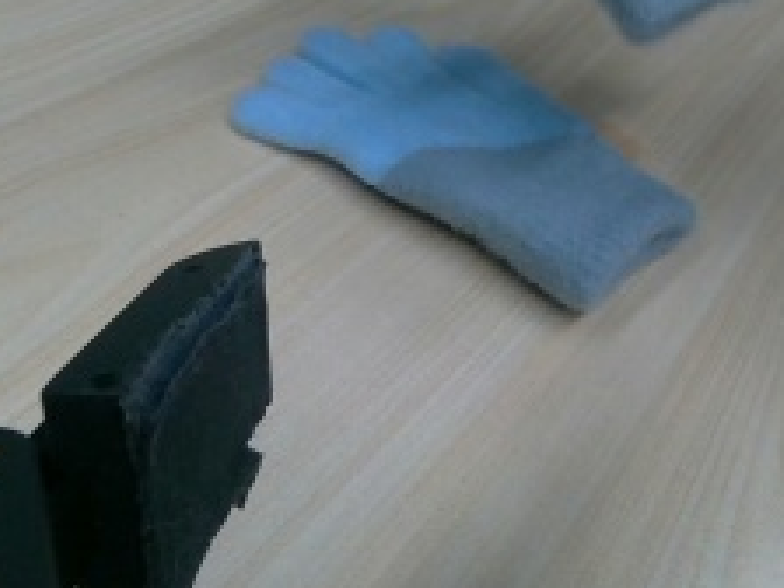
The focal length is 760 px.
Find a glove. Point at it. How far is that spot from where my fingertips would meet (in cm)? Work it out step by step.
Where the fingertips would meet: pixel (534, 292), depth: about 11.4 cm
Glove: pixel (425, 117), depth: about 22.5 cm
Forward = object depth - fingertip depth = 22.5 - 11.4 = 11.1 cm
Right of the fingertips: about -2.3 cm
Down from the fingertips: about -4.4 cm
Distance = sqrt(forward^2 + right^2 + down^2) = sqrt(11.1^2 + (-2.3)^2 + (-4.4)^2) = 12.2 cm
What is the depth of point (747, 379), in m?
0.190
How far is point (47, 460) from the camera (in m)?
0.063
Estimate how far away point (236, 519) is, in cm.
14.7
